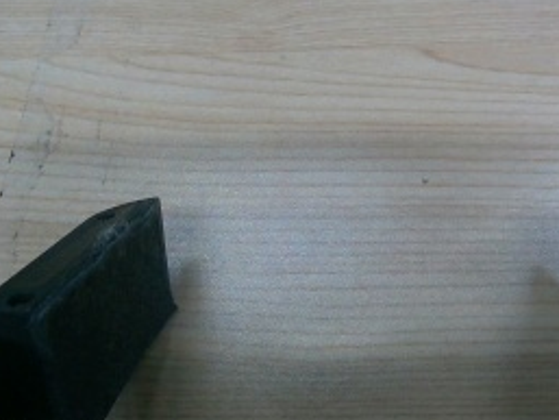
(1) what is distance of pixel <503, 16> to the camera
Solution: I'd estimate 13.8 cm.
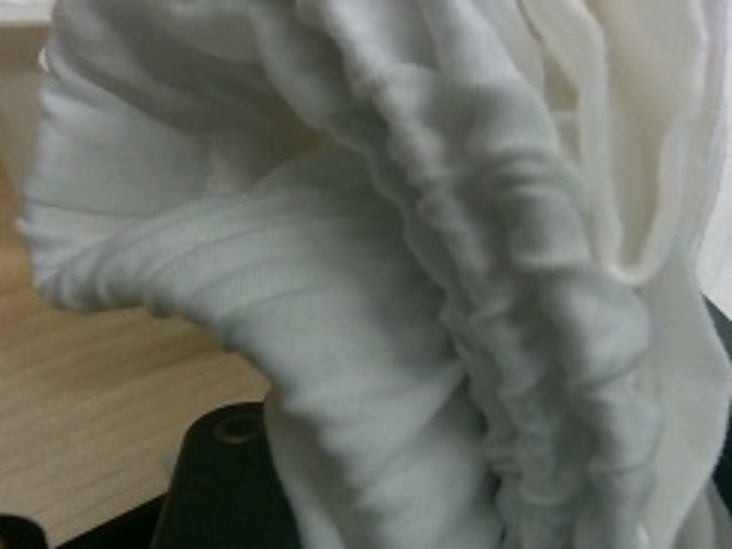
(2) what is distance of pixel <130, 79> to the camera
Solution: I'd estimate 7.9 cm.
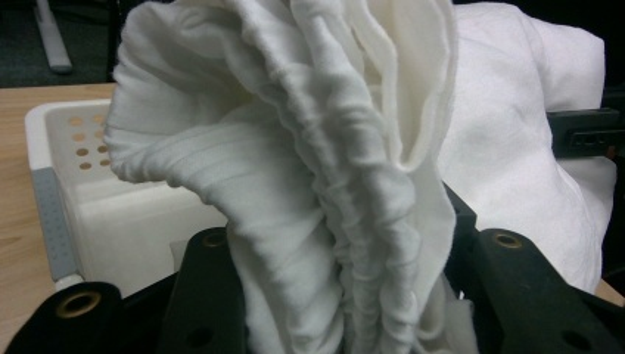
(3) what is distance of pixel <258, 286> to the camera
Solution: I'd estimate 6.8 cm.
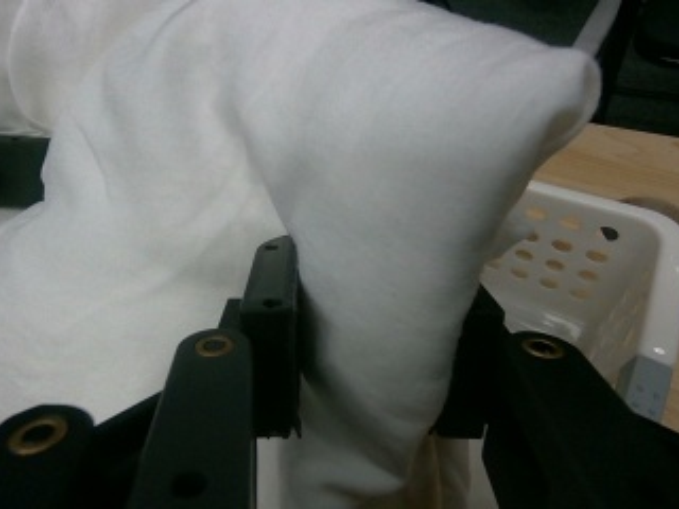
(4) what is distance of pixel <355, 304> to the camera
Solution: I'd estimate 8.0 cm.
